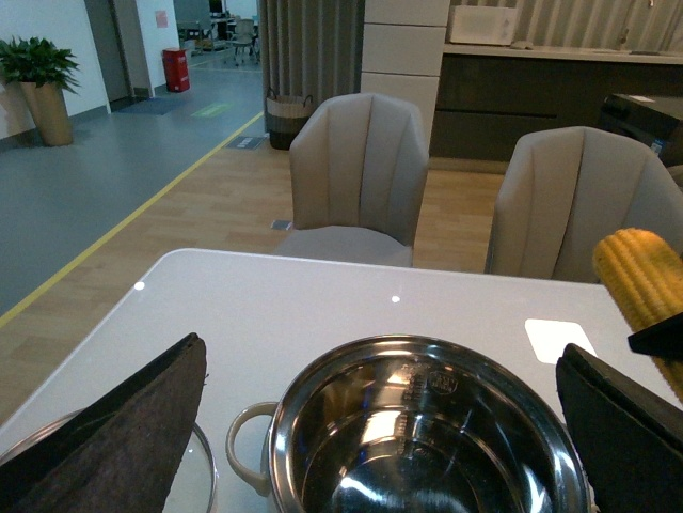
camera depth of the pot at (428, 354) - 0.41 meters
camera-to-spot at (508, 314) distance - 0.70 meters
the spot at (379, 208)/the spot at (260, 291) farther from lens - The spot at (379, 208)
measured depth of the spot at (560, 230) - 1.14 meters
the spot at (83, 371) camera distance - 0.57 meters
the spot at (179, 438) camera distance - 0.09 meters
